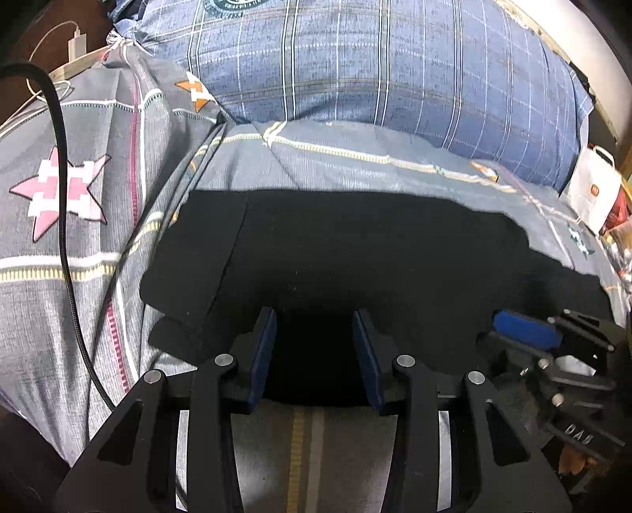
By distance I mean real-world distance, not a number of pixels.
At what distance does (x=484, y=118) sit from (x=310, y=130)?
36.8 cm

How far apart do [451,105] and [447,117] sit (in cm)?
2.6

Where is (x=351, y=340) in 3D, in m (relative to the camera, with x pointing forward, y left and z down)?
(0.123, -0.020, 0.043)

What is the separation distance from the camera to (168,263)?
0.424ft

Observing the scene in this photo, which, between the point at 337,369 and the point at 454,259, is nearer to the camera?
the point at 337,369

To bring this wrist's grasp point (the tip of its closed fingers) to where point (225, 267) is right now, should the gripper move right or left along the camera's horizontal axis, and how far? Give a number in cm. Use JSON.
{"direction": "left", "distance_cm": 4.9}

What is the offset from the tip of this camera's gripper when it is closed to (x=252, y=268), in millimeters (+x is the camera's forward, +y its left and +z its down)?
(1, 34, -30)

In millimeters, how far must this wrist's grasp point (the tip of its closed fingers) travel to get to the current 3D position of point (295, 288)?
21

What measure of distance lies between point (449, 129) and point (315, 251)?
0.427m

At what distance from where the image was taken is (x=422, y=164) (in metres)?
0.281

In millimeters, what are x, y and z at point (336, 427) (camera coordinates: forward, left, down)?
(110, -13, 93)

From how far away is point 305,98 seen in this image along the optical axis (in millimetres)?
331

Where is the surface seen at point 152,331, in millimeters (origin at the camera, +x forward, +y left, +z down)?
(112, 91, 41)

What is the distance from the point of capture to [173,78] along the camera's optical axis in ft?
0.789

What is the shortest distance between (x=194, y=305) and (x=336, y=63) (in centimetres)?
38.9

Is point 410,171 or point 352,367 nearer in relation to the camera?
point 352,367

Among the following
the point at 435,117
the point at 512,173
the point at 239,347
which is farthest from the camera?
the point at 512,173

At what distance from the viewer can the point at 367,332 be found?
97 millimetres

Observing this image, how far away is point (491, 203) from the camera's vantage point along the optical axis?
25.3 centimetres

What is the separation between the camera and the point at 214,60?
263 mm

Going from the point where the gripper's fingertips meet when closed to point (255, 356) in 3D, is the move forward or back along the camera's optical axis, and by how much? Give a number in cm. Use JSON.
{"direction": "back", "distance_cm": 4.9}

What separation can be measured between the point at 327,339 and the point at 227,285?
6.1 cm

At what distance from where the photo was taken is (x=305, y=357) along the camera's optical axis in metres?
0.118

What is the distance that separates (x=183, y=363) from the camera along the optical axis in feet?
0.370

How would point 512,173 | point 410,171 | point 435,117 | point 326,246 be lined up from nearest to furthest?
point 326,246 < point 410,171 < point 435,117 < point 512,173

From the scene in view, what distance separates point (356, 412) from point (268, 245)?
0.110 meters

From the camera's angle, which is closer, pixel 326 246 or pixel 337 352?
pixel 337 352
